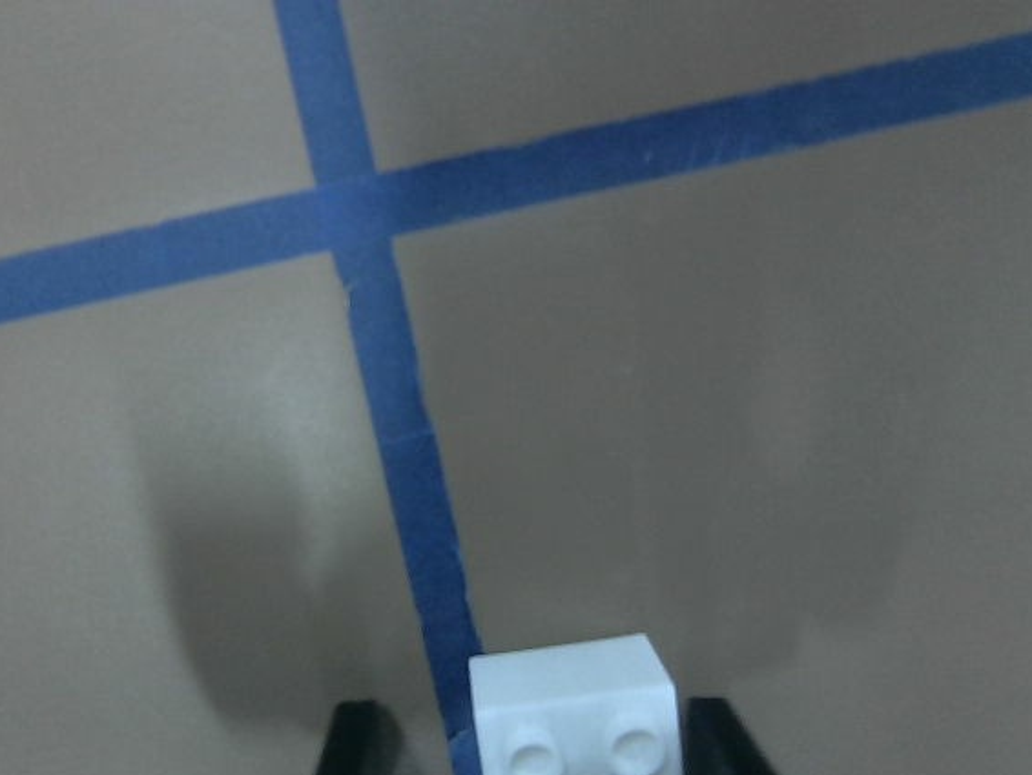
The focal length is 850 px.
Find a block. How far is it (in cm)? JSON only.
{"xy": [575, 719], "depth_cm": 13.5}
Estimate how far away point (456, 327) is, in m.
0.14
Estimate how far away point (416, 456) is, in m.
0.14
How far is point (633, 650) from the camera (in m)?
0.15
